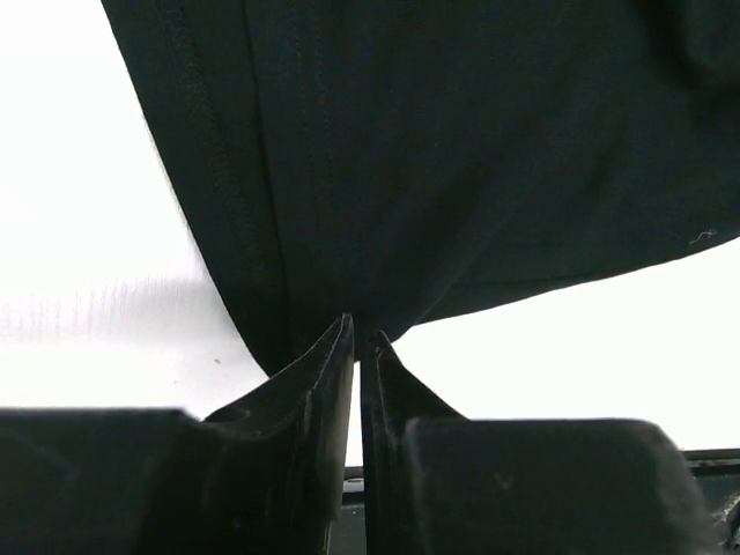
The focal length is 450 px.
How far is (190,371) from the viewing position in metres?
0.174

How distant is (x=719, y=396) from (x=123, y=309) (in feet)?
1.171

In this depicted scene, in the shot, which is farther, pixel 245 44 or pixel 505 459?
pixel 245 44

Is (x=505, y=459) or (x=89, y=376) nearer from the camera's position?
(x=505, y=459)

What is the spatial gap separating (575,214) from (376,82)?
109 millimetres

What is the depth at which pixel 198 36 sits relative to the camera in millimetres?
133

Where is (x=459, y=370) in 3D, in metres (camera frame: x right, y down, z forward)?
(0.042, 0.042, 0.218)

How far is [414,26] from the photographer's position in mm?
151

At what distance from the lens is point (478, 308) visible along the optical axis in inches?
8.02

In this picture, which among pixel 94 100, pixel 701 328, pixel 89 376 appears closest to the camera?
pixel 94 100

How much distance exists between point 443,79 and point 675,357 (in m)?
0.225

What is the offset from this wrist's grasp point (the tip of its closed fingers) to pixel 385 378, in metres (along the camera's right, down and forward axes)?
(0.009, 0.001, -0.053)

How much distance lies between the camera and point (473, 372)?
221 mm

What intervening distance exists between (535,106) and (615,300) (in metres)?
0.116

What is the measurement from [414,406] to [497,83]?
0.137 meters

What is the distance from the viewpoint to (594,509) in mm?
30

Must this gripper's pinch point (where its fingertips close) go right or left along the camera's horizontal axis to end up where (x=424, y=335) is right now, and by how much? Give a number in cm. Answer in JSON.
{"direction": "right", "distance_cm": 3.0}

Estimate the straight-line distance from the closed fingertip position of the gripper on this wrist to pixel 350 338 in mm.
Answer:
1

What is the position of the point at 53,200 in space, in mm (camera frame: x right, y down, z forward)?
(-100, -26, 140)

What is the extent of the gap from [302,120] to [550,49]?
9.9 cm

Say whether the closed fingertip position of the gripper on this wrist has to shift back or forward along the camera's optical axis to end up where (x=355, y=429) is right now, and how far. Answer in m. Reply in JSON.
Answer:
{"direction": "forward", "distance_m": 0.060}

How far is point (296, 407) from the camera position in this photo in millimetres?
79

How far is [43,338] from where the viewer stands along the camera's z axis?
153 millimetres

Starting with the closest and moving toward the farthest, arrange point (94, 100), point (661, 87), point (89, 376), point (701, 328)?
point (94, 100) < point (89, 376) < point (661, 87) < point (701, 328)

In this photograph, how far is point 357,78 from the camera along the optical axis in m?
0.151

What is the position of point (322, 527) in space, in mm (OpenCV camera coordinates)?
(-12, 57, 105)

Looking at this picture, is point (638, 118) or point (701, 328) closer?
point (638, 118)
